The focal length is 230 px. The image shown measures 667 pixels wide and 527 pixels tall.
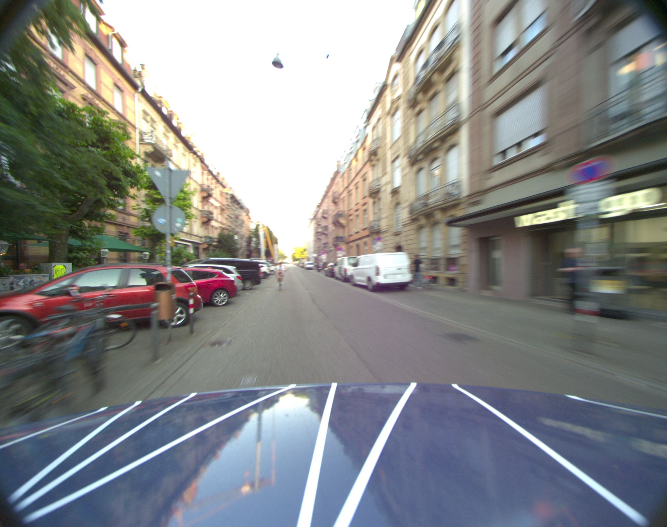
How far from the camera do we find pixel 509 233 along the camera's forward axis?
837 cm

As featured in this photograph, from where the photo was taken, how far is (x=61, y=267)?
31.5 ft

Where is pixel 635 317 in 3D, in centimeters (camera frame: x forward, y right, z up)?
(535, 687, -118)

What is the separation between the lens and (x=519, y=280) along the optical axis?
26.3 feet

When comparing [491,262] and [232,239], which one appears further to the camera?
[232,239]

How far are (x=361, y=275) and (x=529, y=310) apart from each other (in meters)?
7.51

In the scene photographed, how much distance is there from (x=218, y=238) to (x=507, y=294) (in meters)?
36.2

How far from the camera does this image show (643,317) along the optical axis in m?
5.25

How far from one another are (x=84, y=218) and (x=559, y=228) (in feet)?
56.9

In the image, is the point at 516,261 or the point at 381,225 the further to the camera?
the point at 381,225

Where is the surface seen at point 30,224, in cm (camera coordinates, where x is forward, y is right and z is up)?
(560, -728, 99)

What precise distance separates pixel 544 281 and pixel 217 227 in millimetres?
42598

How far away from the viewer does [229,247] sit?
33.9 m

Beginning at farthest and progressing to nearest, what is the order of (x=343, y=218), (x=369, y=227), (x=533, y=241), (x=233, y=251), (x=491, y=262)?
(x=233, y=251), (x=343, y=218), (x=369, y=227), (x=491, y=262), (x=533, y=241)

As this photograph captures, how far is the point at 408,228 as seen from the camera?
619 inches

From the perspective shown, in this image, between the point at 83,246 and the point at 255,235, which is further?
the point at 255,235

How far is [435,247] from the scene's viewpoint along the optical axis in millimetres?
13333

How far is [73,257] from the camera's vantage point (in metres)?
9.66

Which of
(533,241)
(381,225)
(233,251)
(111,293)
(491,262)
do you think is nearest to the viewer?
(111,293)

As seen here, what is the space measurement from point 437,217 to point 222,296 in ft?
35.5

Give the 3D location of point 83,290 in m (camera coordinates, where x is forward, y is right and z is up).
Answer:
(4.76, -5.11, -0.49)

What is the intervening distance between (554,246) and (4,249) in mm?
16884

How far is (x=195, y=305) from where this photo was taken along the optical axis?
6.01m
